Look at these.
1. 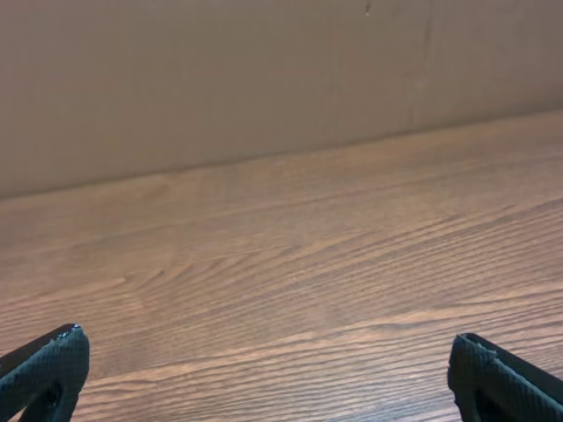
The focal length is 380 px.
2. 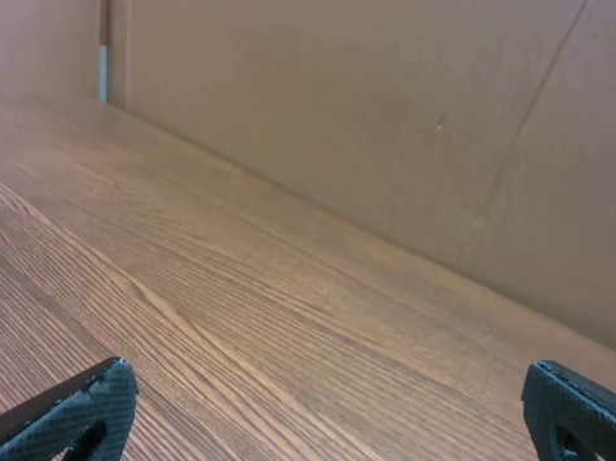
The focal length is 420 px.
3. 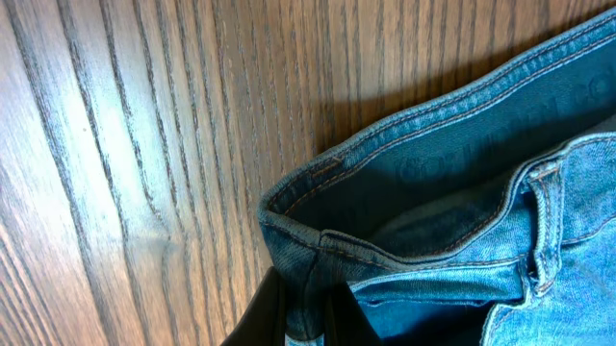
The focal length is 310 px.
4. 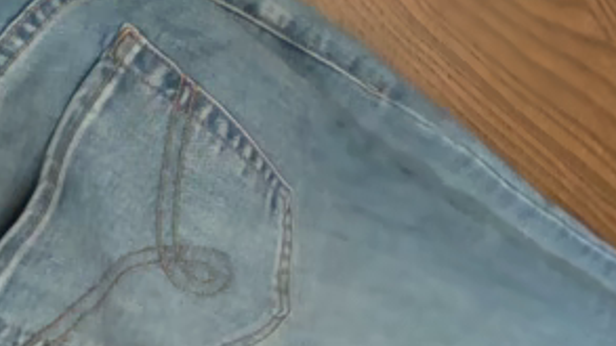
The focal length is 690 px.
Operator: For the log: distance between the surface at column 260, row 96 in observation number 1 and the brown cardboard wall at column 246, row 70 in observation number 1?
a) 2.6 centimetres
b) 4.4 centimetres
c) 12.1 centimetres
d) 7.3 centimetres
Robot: b
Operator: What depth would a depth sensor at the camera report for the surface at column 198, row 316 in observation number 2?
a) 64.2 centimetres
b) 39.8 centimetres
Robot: b
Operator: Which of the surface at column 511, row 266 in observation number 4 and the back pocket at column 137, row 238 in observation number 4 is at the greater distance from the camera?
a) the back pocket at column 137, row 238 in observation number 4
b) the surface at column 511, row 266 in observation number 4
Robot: b
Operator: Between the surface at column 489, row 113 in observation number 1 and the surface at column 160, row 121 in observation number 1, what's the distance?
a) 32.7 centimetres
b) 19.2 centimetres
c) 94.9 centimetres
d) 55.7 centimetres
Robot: d
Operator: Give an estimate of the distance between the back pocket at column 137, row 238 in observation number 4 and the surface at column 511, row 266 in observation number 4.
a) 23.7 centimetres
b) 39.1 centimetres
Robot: a
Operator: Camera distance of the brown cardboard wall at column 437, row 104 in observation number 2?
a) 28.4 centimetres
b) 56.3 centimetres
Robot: b
